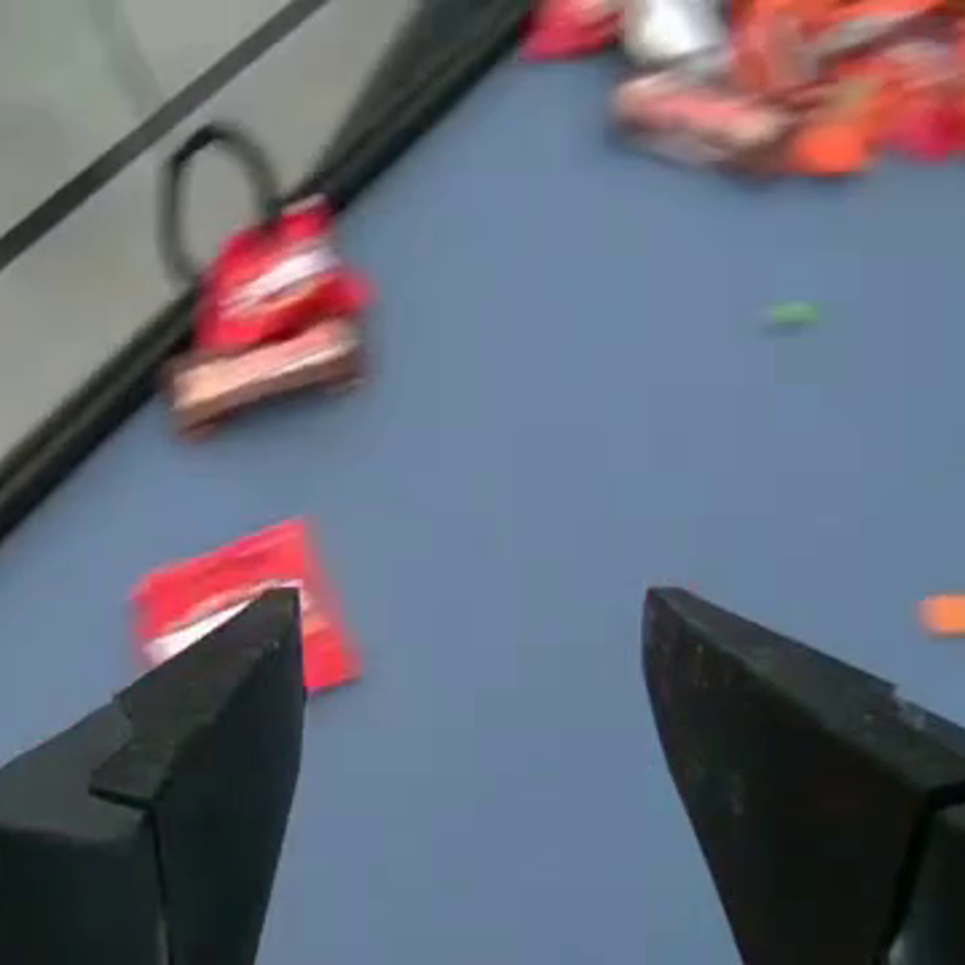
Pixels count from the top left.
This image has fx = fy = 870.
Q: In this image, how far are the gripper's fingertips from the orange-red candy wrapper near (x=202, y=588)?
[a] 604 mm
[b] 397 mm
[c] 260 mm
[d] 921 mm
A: c
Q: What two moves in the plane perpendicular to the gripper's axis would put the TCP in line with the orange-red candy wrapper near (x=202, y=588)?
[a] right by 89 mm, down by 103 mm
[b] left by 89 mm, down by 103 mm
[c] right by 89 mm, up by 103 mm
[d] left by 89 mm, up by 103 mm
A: b
